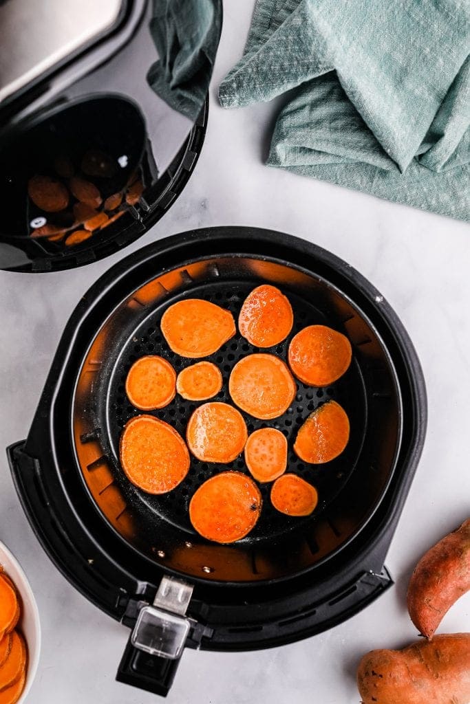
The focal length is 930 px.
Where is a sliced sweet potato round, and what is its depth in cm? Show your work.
Location: (153, 455)
Opposite edges: (133, 418), (172, 489)
Apparent size = sqrt((172 - 133)^2 + (489 - 418)^2) = 81 px
Actual size: about 5.9 cm
Depth = focal length * actual size / apparent size = 930 * 5.9 / 81 = 67.7 cm
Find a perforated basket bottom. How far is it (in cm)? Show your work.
Location: (184, 409)
Opposite edges: (108, 392), (361, 443)
Apparent size = sqrt((361 - 108)^2 + (443 - 392)^2) = 258 px
Actual size: about 19.2 cm
Depth = focal length * actual size / apparent size = 930 * 19.2 / 258 = 69.2 cm
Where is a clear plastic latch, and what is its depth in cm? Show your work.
Location: (164, 621)
Opposite edges: (152, 654), (178, 579)
Apparent size = sqrt((178 - 152)^2 + (654 - 579)^2) = 79 px
Actual size: about 5.0 cm
Depth = focal length * actual size / apparent size = 930 * 5.0 / 79 = 58.9 cm
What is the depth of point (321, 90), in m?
0.681
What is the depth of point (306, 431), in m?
0.679
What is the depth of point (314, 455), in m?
0.680
